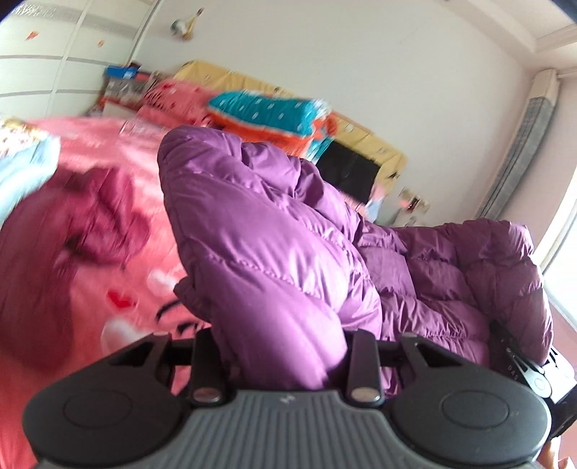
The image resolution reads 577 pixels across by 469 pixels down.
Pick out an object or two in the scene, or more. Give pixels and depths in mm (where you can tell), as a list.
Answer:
- pink bedspread (161, 240): 513 mm
- purple puffer jacket (260, 224)

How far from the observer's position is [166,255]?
0.483 m

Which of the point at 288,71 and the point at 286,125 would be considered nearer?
the point at 286,125

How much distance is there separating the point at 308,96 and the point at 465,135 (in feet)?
3.794

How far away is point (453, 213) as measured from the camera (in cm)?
169.6

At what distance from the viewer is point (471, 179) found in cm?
157.3

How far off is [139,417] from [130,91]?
93.97 inches

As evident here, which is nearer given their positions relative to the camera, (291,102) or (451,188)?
(291,102)

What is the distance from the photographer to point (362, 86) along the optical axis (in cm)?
154.6

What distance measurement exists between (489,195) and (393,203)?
70.5 cm

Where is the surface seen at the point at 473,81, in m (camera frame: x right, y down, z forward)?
(1.352, -1.258, 1.288)

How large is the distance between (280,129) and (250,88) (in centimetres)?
77.5

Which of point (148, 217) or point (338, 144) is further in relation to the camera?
point (338, 144)

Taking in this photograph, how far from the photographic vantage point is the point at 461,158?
5.065 ft

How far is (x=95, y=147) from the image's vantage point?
74.3cm

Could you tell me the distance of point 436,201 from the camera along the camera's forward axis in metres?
1.704

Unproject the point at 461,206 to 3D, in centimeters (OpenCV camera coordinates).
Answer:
(128.5, -36.1, 166.1)

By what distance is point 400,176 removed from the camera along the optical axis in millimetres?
1714
